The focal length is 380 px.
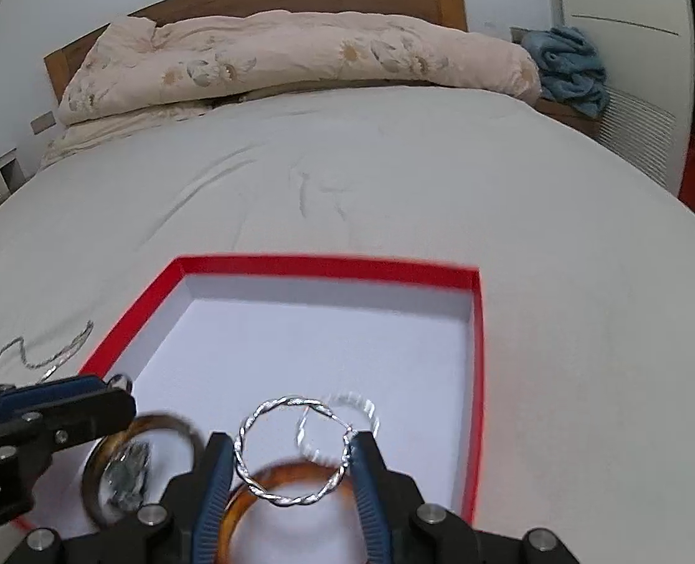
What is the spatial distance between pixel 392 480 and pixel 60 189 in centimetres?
95.0

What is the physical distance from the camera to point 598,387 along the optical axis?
18.4 cm

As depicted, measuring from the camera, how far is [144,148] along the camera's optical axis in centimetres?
81.0

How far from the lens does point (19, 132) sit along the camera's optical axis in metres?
1.383

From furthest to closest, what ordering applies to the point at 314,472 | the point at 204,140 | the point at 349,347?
the point at 204,140
the point at 349,347
the point at 314,472

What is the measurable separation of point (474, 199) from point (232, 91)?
98.4cm

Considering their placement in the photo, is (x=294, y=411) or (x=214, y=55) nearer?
(x=294, y=411)

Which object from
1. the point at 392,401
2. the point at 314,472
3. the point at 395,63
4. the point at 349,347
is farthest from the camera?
the point at 395,63

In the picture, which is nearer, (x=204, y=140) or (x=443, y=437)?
(x=443, y=437)

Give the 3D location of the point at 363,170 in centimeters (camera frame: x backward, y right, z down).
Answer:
(-45.8, 2.2, -13.7)

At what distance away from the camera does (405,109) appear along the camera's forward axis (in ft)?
2.468

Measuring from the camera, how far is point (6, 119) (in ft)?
4.307

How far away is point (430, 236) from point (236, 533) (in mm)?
265

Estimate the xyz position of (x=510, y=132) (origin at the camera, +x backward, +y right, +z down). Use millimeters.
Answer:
(-608, 296, -275)

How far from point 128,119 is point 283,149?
891 mm

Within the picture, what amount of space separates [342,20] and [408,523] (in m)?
1.440

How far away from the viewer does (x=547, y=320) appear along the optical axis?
23.0 cm

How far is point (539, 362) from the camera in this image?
20.2 cm

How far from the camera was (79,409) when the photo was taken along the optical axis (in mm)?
108

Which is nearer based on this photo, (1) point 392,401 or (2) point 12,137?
(1) point 392,401

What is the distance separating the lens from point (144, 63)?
3.555 ft

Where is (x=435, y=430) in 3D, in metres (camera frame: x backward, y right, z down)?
(-0.168, 0.043, 0.068)

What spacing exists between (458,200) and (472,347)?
0.222 m
